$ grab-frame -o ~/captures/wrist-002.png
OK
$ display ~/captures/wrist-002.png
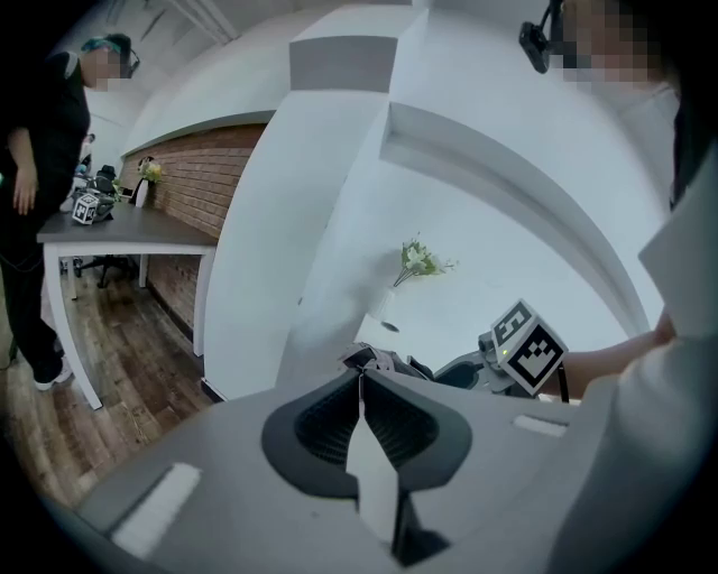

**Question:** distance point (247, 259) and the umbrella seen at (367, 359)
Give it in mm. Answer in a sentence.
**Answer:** The distance from point (247, 259) to the umbrella seen at (367, 359) is 514 mm.

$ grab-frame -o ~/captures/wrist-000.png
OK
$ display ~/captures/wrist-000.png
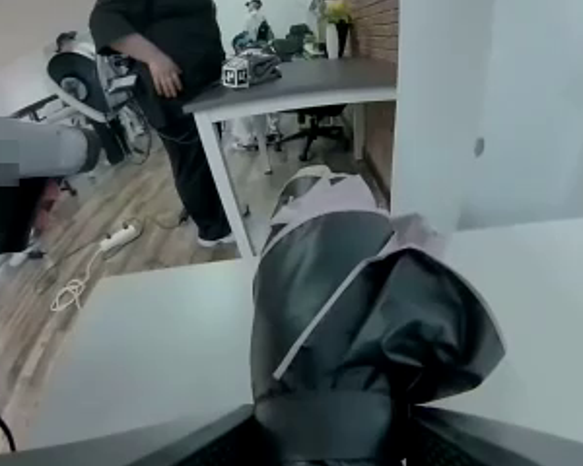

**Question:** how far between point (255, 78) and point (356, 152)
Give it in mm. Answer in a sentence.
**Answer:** Between point (255, 78) and point (356, 152), the distance is 1368 mm.

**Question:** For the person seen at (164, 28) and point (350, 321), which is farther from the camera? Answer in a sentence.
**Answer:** Of the two, the person seen at (164, 28) and point (350, 321), the farther is the person seen at (164, 28).

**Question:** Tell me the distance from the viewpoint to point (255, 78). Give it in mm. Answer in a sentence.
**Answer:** In this image, the depth of point (255, 78) is roughly 1029 mm.

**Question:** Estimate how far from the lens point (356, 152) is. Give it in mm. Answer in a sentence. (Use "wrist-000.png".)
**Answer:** The depth of point (356, 152) is 2236 mm.

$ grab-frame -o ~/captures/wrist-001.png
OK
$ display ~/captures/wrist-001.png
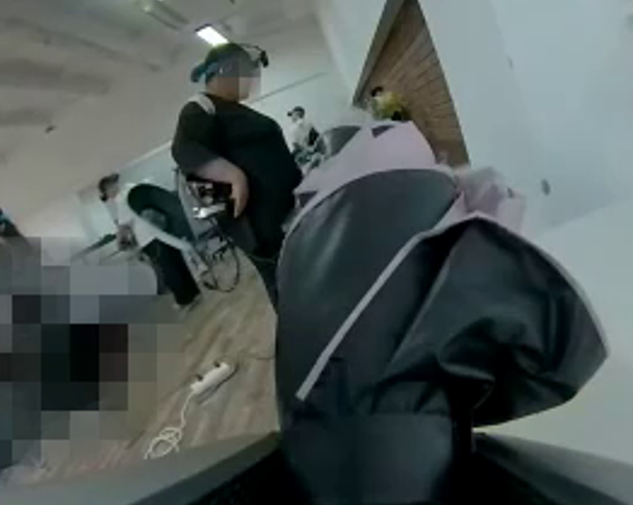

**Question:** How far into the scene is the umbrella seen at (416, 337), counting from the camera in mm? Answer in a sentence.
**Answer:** The distance from the camera to the umbrella seen at (416, 337) is 89 mm.

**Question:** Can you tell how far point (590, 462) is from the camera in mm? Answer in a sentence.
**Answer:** Looking through the camera, point (590, 462) is about 65 mm away.

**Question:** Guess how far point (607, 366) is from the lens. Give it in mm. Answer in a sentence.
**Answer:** The z-distance from the camera to point (607, 366) is 192 mm.

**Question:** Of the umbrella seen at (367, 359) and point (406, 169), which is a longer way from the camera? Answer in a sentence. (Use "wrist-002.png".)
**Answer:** From the camera's viewpoint, the farther of the umbrella seen at (367, 359) and point (406, 169) is point (406, 169).

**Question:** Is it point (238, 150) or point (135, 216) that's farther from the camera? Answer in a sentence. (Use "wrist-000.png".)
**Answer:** For point (238, 150) versus point (135, 216), the deeper object is point (238, 150).

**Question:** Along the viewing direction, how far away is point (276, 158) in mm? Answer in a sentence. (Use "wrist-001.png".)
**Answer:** Measured from the camera, point (276, 158) is 1500 mm away.

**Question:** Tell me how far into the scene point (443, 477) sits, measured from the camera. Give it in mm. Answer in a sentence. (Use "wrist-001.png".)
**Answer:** Measured from the camera, point (443, 477) is 80 mm away.

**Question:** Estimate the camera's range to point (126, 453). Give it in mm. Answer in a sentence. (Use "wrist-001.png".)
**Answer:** In camera coordinates, point (126, 453) has a depth of 1752 mm.

